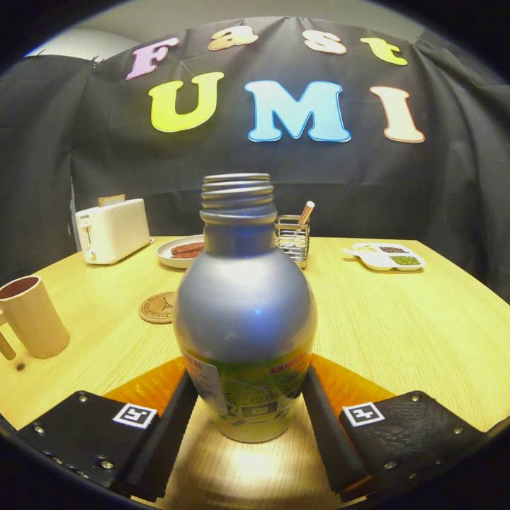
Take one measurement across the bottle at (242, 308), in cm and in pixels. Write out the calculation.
Real size ≈ 5.6 cm
Edge pixels: (175, 308), (315, 308)
Size in pixels = 315 − 175 = 140 px
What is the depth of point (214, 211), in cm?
8.0
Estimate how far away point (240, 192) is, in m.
0.075
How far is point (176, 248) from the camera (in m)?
0.577
